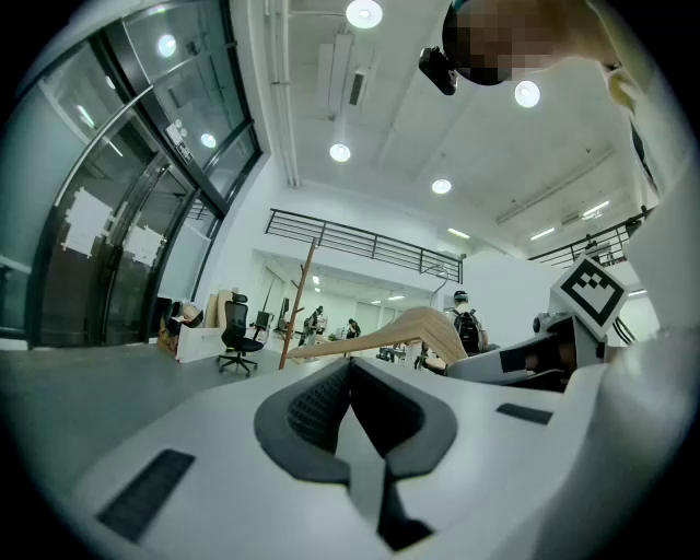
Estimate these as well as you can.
[INFO] more distant of point 400,233 / point 235,288: point 400,233
[INFO] Euclidean point 415,137–point 400,233: 2.82 m
[INFO] point 415,137 depth: 3.25 m
[INFO] distance from camera to point 200,224: 2.42 m
[INFO] point 237,286 camera depth: 3.78 m
